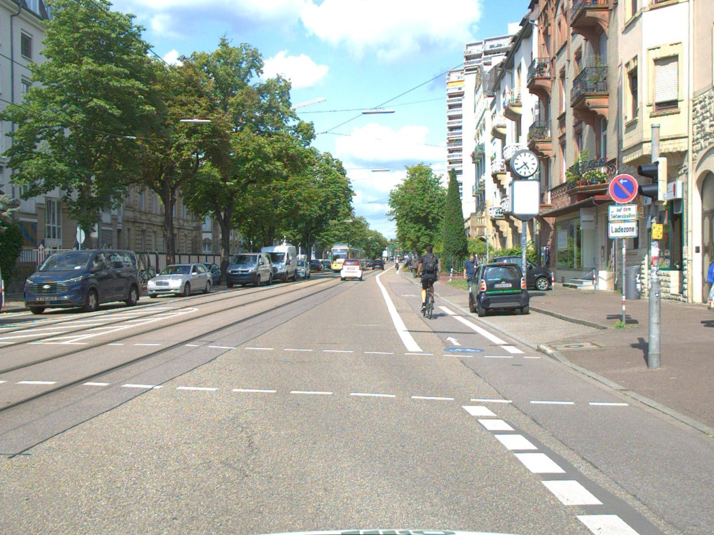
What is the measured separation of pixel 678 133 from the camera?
2129cm

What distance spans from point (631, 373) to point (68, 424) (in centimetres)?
714

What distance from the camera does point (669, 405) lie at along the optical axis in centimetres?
774

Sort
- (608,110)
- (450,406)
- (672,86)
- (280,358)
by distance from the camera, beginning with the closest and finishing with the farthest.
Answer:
(450,406)
(280,358)
(672,86)
(608,110)

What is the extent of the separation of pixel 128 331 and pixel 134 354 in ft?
13.4

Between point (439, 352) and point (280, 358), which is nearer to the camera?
point (280, 358)

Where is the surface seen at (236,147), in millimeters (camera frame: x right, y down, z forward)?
(-7957, -7576, 47743)

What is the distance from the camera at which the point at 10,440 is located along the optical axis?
6.04 m

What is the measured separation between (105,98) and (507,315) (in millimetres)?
20332

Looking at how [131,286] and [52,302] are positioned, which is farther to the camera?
[131,286]

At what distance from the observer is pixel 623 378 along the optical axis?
31.6 ft

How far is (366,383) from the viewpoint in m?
9.02

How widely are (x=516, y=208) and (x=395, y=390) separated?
18.0m

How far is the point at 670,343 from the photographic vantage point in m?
12.1

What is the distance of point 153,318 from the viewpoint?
1839 centimetres

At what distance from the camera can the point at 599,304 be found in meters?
20.8

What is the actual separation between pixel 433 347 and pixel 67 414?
726cm

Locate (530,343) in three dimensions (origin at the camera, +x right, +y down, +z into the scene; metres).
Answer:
(3.33, 1.40, 13.78)

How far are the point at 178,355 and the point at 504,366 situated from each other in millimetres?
5079

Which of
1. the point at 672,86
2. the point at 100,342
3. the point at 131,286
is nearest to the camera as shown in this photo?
the point at 100,342

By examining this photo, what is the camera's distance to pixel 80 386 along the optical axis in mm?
8598

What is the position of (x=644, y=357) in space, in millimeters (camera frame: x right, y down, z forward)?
(4361, 1303, 10910)

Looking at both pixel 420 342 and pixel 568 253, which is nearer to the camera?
pixel 420 342
